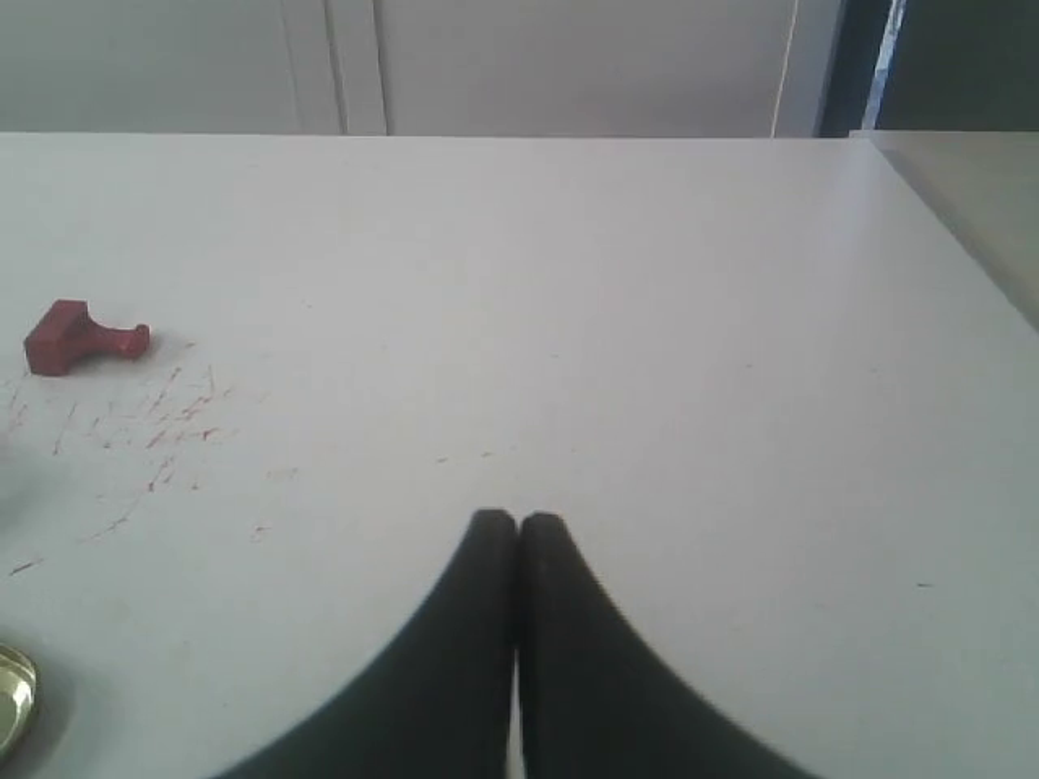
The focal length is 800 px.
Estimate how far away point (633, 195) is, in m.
0.59
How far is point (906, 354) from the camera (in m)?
0.42
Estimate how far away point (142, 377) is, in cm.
42.8
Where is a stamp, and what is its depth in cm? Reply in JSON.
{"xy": [81, 338], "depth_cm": 44.0}
